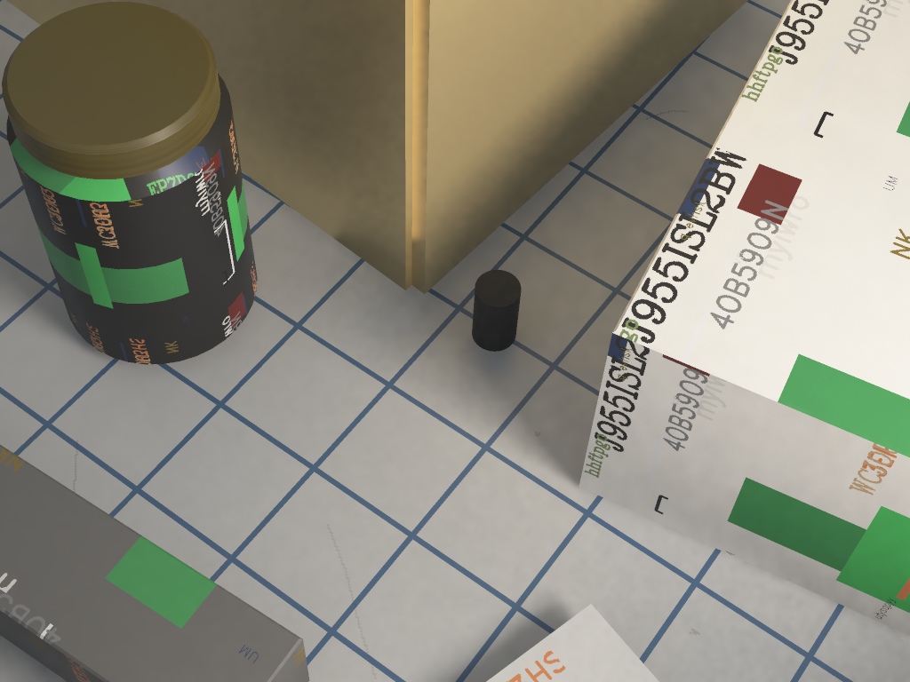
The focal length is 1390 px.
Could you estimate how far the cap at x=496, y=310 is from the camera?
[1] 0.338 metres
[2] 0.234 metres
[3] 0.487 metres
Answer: 3
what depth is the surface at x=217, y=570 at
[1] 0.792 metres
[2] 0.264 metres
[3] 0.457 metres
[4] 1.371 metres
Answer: 3
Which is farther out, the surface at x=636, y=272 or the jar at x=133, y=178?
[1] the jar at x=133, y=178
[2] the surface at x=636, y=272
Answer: 2
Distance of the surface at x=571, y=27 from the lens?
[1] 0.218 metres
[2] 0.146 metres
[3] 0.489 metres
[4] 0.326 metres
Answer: 3
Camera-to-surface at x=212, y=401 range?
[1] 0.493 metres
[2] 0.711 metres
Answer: 1
